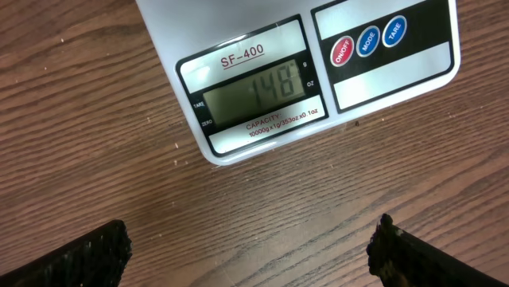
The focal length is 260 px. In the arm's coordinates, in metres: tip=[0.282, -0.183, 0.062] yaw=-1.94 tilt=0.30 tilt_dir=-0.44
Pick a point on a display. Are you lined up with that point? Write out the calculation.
Display: at (246, 99)
Spot straight below the gripper: (251, 180)
Offset right in the picture ~ -0.003 m
Offset up in the picture ~ 0.050 m
Picture right, in the arm's axes = (cos(yaw), sin(yaw)) = (cos(-1.94), sin(-1.94)) = (-0.361, -0.933)
Picture up, in the arm's axes = (-sin(yaw), cos(yaw)) = (0.933, -0.361)
Move = offset right * picture right + offset up * picture up = -0.003 * (-0.361, -0.933) + 0.050 * (0.933, -0.361) = (0.048, -0.015) m
New position = tip + move = (0.282, -0.183) + (0.048, -0.015) = (0.330, -0.198) m
Length of the move = sqrt(0.048**2 + (-0.015)**2) = 0.050 m
Lined up (within 0.02 m)? 0.050 >= 0.02, so no
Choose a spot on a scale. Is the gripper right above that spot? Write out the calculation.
Scale: at (283, 67)
Spot straight below the gripper: (251, 180)
Offset right in the picture ~ 0.016 m
Offset up in the picture ~ 0.067 m
Picture right, in the arm's axes = (cos(yaw), sin(yaw)) = (cos(-1.94), sin(-1.94)) = (-0.361, -0.933)
Picture up, in the arm's axes = (-sin(yaw), cos(yaw)) = (0.933, -0.361)
Move = offset right * picture right + offset up * picture up = 0.016 * (-0.361, -0.933) + 0.067 * (0.933, -0.361) = (0.057, -0.039) m
New position = tip + move = (0.282, -0.183) + (0.057, -0.039) = (0.339, -0.222) m
Length of the move = sqrt(0.057**2 + (-0.039)**2) = 0.069 m
Lined up (within 0.02 m)? 0.069 >= 0.02, so no
